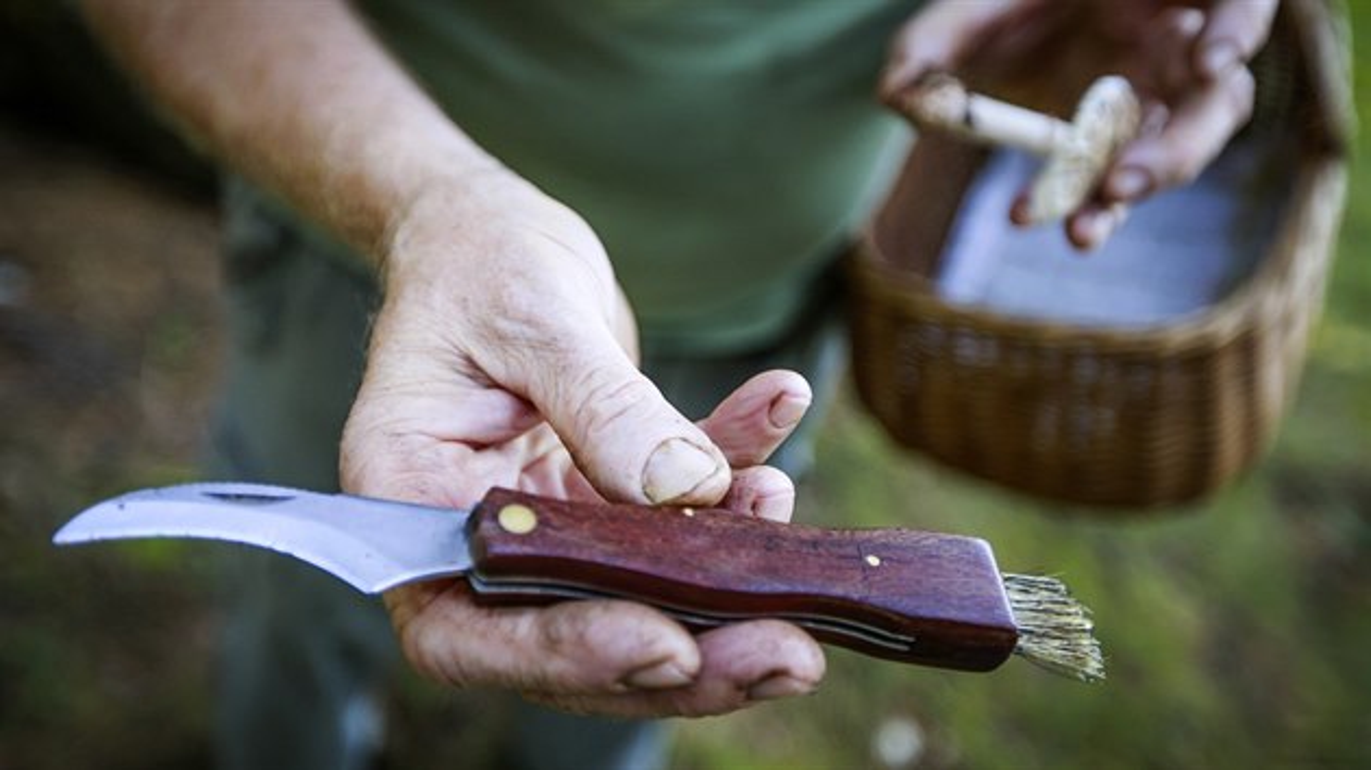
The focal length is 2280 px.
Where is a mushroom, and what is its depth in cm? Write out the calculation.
Location: (1036, 135)
Edges: (899, 105), (1115, 153)
Apparent span = √((1115 - 899)² + (153 - 105)²) = 221 px
True span ≈ 6.0 cm
Distance from the camera = focal length · true span / apparent span = 2280 · 6.0 / 221 = 61.9 cm
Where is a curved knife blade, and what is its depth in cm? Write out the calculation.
Location: (292, 527)
Edges: (57, 531), (466, 549)
Apparent span = √((466 - 57)² + (549 - 531)²) = 409 px
True span ≈ 8.4 cm
Distance from the camera = focal length · true span / apparent span = 2280 · 8.4 / 409 = 46.8 cm
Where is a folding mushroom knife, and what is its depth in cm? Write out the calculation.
Location: (616, 562)
Edges: (68, 523), (1008, 601)
Apparent span = √((1008 - 68)² + (601 - 523)²) = 943 px
True span ≈ 19.5 cm
Distance from the camera = focal length · true span / apparent span = 2280 · 19.5 / 943 = 47.1 cm
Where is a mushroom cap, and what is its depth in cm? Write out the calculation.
Location: (1084, 151)
Edges: (1036, 222), (1128, 83)
Apparent span = √((1128 - 1036)² + (222 - 83)²) = 167 px
True span ≈ 4.6 cm
Distance from the camera = focal length · true span / apparent span = 2280 · 4.6 / 167 = 62.8 cm
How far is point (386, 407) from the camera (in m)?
0.496
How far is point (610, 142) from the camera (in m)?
0.663
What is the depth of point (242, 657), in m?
0.794
